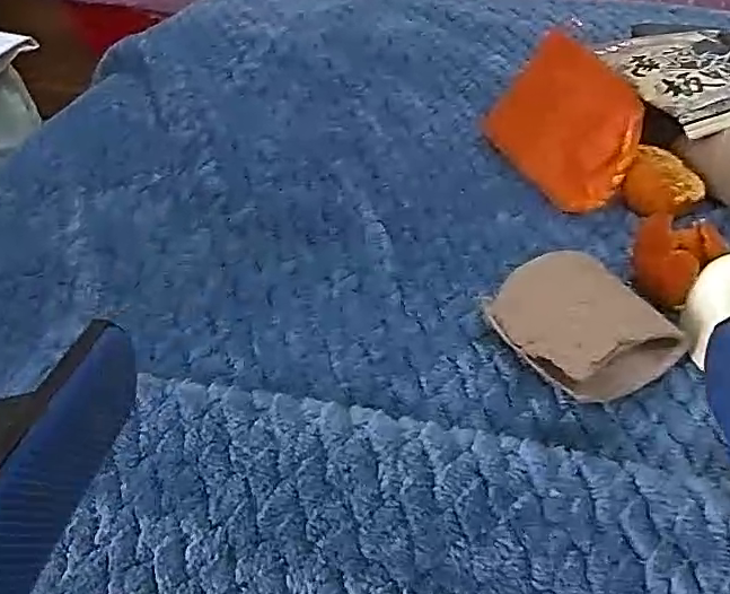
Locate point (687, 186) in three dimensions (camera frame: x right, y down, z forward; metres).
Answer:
(0.140, -0.043, 0.279)

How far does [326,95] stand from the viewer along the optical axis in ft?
1.27

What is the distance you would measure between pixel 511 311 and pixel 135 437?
127mm

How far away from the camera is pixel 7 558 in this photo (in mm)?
74

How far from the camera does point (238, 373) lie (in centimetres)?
23.3

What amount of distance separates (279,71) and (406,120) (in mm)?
98

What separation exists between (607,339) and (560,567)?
71 millimetres

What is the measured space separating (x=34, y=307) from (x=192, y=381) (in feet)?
0.25

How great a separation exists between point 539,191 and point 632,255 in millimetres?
69

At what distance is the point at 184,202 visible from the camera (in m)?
0.31

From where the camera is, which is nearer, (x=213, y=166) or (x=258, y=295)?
(x=258, y=295)

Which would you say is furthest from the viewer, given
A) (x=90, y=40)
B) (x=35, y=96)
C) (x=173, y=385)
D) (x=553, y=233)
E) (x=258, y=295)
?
(x=35, y=96)

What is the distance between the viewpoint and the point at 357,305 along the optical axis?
0.26m

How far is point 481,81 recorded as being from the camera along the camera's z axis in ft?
1.28

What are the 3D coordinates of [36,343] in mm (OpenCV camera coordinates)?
(-119, 22, 236)

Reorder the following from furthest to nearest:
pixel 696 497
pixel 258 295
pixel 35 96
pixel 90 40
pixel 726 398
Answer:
pixel 35 96 → pixel 90 40 → pixel 258 295 → pixel 696 497 → pixel 726 398

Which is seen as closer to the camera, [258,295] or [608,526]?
[608,526]

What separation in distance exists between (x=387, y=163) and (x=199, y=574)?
218mm

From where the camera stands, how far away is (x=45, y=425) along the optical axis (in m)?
0.09

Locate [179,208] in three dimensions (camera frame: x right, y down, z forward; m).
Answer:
(-0.084, -0.038, 0.308)

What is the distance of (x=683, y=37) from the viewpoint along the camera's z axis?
1.146 feet

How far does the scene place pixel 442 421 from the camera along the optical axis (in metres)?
0.21

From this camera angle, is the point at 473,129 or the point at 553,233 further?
the point at 473,129
